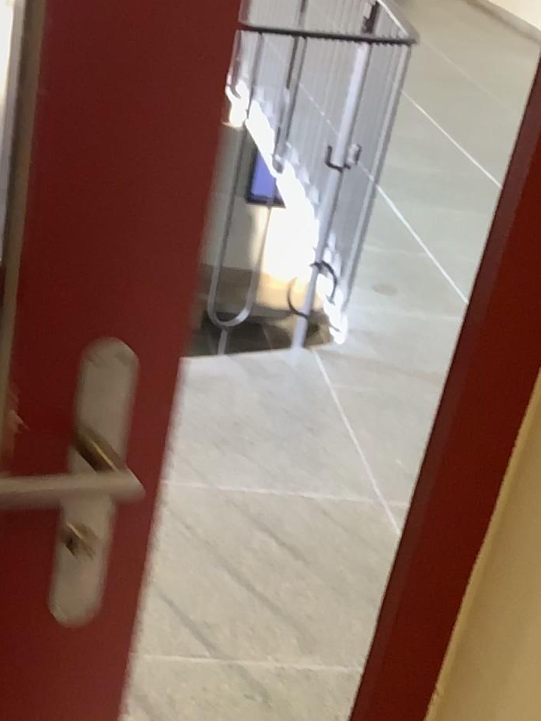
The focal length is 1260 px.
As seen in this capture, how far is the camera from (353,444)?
3260 mm

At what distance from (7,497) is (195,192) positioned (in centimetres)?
25

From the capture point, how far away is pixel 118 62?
29.7 inches

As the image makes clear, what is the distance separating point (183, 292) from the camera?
0.84 m

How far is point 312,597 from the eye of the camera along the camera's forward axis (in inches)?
101

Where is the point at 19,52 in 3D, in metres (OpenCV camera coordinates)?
(-0.15, -0.18, 0.77)

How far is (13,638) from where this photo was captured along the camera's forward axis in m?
0.93

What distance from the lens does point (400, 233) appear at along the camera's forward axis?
4.95 m

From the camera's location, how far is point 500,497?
49 centimetres

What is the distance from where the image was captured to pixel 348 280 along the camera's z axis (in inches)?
154

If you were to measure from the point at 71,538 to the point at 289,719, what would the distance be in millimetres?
1425

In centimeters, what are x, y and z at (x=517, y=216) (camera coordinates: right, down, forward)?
(9, -5, 46)

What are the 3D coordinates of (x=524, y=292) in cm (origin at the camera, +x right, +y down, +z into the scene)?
(9, -2, 46)

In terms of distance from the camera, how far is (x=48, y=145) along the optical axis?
2.43 ft
